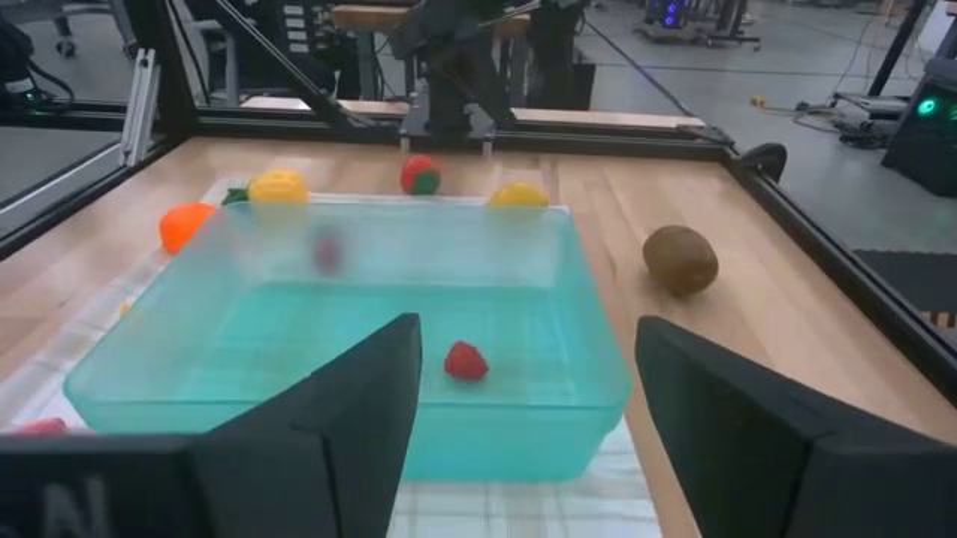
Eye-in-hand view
The forward offset of the red berry at 467,366 from the gripper's fingertips along the gripper's pointing direction is 16.3 centimeters.
The separation between the fingertips and the orange pumpkin measures 38.1 centimeters.
Aiming the end effector at the red berry at 467,366 requires, in the camera image, a move down.
Relative to the end effector, the red berry at 467,366 falls on the left.
